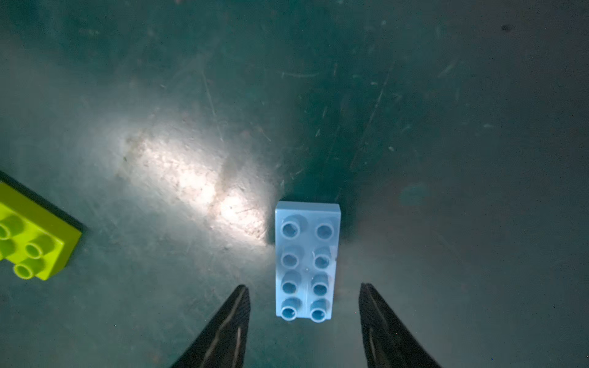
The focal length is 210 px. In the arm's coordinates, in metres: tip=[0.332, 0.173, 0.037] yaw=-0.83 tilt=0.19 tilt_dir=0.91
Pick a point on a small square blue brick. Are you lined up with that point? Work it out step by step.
Small square blue brick: pixel (307, 223)
Going straight down, the gripper lands at: (297, 277)
Error right in the picture ≈ 0.004 m
Error up in the picture ≈ 0.029 m
Picture right, in the arm's axes = (cos(yaw), sin(yaw)) = (cos(-0.83), sin(-0.83)) = (0.675, -0.738)
Picture up, in the arm's axes = (-sin(yaw), cos(yaw)) = (0.738, 0.675)
Move = error right · picture right + error up · picture up = 0.004 · (0.675, -0.738) + 0.029 · (0.738, 0.675) = (0.024, 0.017) m
Goal = tip + move = (0.332, 0.173) + (0.024, 0.017) = (0.356, 0.190) m
Length of the move = √(0.024² + 0.017²) = 0.029 m
Lined up (within 0.02 m)? 0.029 ≥ 0.02, so no
